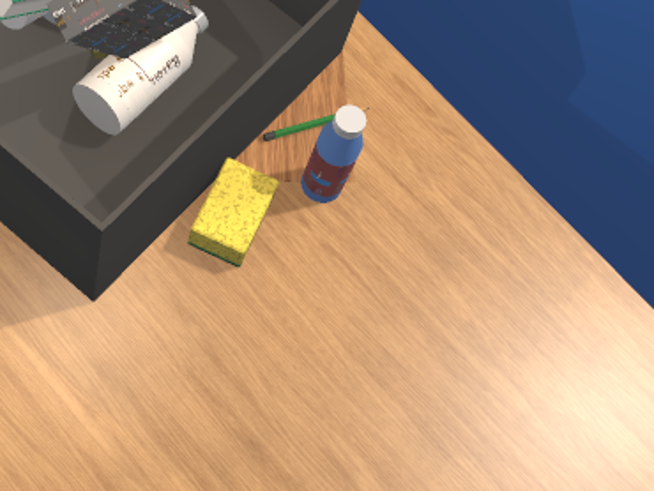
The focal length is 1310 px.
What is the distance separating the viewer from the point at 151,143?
4.403 ft

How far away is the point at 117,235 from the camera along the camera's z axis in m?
1.166

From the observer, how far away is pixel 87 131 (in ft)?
4.372

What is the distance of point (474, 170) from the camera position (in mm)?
1411

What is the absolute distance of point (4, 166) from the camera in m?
1.158

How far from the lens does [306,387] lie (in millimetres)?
1275

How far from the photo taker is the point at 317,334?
4.263ft
